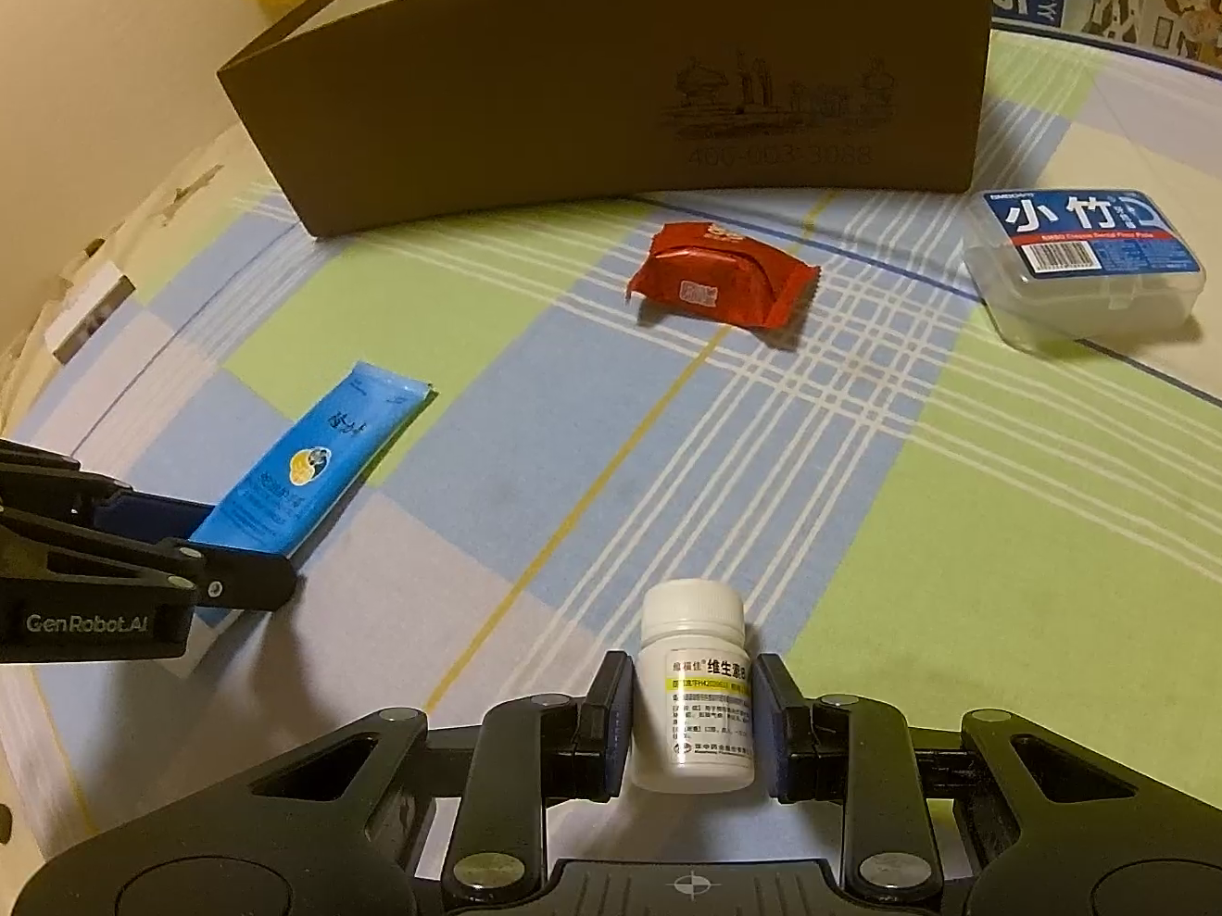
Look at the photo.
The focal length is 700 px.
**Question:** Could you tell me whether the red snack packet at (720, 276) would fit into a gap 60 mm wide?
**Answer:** yes

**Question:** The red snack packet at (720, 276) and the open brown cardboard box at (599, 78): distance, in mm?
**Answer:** ~103 mm

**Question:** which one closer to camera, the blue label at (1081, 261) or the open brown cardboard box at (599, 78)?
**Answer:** the blue label

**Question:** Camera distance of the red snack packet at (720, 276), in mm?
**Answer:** ~235 mm

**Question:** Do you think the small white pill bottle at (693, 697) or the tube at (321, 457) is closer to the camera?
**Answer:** the small white pill bottle

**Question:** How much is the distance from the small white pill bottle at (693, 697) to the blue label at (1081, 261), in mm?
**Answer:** ~191 mm

